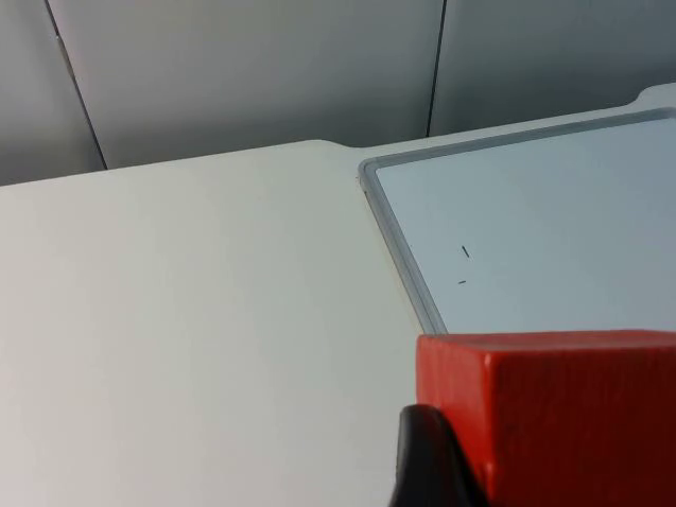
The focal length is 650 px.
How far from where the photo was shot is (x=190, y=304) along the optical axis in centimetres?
59.5

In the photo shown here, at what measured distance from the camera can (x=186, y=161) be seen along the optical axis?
2.408 ft

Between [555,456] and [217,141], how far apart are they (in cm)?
74.3

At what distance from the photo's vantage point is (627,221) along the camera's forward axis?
0.65 meters

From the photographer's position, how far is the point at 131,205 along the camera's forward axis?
0.69m

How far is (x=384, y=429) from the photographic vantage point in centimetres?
50.9

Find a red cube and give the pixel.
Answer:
(561, 414)

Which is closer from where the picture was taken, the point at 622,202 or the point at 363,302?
the point at 363,302

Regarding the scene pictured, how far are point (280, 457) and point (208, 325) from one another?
144 mm

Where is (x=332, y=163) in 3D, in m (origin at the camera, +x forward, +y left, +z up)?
(0.727, 0.006, 0.100)

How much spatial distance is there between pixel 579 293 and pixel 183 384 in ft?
1.17

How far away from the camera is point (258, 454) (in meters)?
0.50

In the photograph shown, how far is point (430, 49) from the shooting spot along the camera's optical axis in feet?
2.47

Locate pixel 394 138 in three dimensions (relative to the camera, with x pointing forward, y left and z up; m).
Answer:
(0.838, -0.072, 0.148)

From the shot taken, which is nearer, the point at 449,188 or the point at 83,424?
the point at 83,424

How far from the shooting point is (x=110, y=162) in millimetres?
787

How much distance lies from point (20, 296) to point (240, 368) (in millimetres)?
225

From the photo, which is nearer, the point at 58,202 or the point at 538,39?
the point at 58,202
